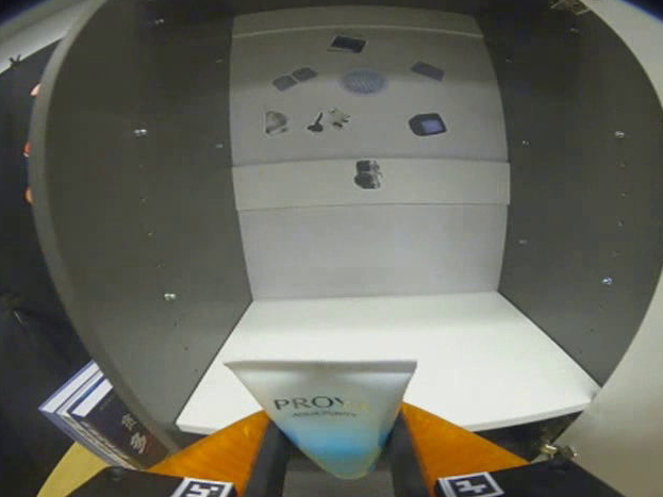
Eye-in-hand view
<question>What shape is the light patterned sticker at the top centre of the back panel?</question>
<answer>Oval</answer>
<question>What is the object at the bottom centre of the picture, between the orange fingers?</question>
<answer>A white and blue squeeze tube</answer>
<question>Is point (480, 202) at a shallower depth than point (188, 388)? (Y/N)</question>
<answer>N</answer>
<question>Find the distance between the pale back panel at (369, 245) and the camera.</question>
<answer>47.6 cm</answer>
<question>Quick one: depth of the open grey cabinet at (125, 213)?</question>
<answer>21.6 cm</answer>
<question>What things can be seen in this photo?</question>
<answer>A white and blue tube held in an orange gripper, an open grey cabinet with a white shelf, stickers on its back panel, and what look like books at the lower left.</answer>
